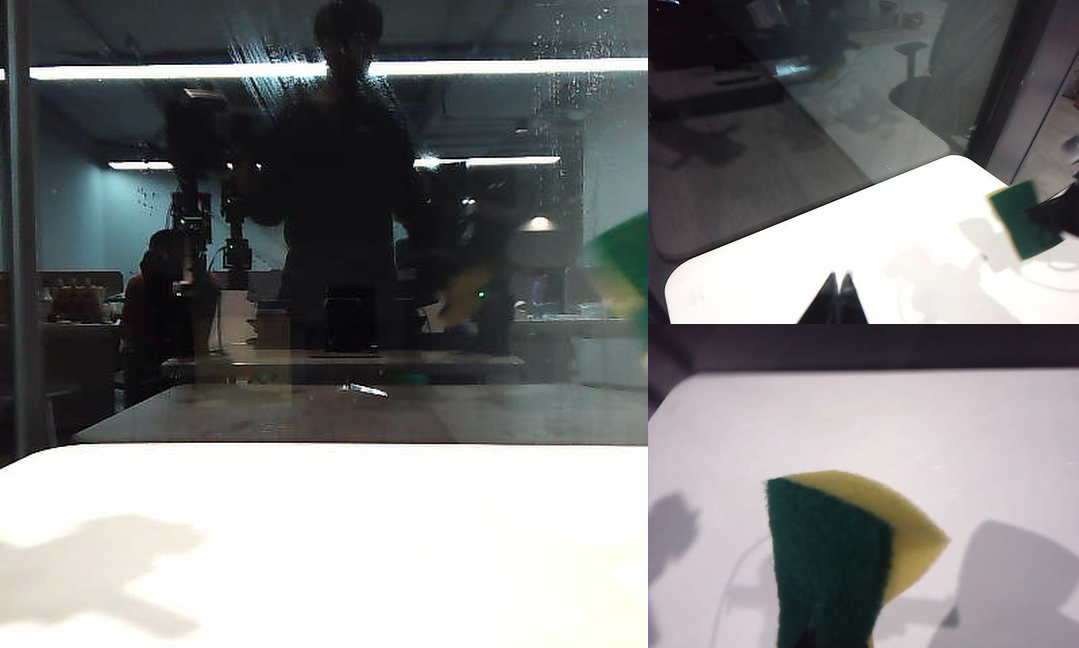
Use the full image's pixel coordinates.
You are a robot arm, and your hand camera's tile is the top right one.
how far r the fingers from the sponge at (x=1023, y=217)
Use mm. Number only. 433
